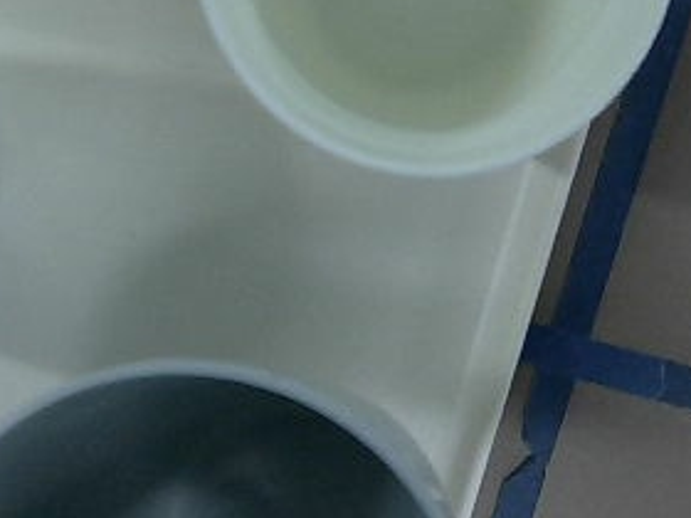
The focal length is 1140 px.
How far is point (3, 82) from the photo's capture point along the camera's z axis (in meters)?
0.26

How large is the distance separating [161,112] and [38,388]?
0.07 m

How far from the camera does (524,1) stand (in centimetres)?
24.2

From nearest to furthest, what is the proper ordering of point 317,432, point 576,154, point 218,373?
point 218,373 < point 317,432 < point 576,154

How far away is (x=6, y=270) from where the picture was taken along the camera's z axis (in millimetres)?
266

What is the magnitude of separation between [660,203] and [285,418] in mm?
105

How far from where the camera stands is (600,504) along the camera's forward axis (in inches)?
10.77

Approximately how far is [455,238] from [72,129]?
91 millimetres

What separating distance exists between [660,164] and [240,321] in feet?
0.34

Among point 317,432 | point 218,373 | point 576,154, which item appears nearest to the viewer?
point 218,373

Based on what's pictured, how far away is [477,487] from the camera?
0.27 m

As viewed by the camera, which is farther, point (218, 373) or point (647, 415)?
point (647, 415)

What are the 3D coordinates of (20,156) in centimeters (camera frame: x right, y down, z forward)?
(-7.4, -2.3, 26.3)

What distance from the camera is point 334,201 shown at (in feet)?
0.86

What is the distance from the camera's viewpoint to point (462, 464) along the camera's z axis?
10.62 inches

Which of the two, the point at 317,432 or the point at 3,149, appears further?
the point at 3,149

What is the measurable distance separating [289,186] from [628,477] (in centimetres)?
10.6

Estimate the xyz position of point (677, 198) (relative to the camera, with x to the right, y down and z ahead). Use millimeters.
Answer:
(78, -14, 266)

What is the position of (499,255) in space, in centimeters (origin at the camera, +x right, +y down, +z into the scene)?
(3.6, -0.1, 26.5)

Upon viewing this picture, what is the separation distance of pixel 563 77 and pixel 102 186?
0.375 ft

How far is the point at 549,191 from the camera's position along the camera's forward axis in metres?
0.26

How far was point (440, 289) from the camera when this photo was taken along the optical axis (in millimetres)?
266
